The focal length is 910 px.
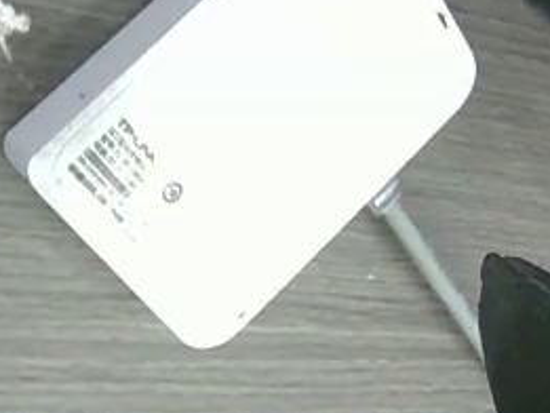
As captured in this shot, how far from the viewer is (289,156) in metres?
0.215

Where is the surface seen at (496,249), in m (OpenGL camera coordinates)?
(0.069, -0.013, -0.291)

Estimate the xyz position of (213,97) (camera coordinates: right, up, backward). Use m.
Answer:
(-0.014, 0.024, -0.201)

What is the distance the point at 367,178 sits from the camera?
0.229m

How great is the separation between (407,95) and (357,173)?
23 millimetres

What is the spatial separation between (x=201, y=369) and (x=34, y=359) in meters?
0.047

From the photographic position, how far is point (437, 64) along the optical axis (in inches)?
9.00

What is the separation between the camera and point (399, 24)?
219 mm

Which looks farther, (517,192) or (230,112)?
(517,192)

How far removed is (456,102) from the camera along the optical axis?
0.235 m

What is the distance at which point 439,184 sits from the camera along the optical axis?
0.890 feet

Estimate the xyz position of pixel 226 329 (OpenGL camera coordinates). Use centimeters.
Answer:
(-1.2, -3.0, -22.2)

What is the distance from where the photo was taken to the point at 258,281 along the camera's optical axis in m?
0.221

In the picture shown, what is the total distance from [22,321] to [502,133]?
0.493 ft

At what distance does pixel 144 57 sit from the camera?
0.628 ft

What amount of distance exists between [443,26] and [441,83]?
14 millimetres

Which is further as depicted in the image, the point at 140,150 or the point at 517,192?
the point at 517,192

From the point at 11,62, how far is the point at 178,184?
4.6 cm

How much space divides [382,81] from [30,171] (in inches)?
3.45

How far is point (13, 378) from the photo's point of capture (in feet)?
0.735
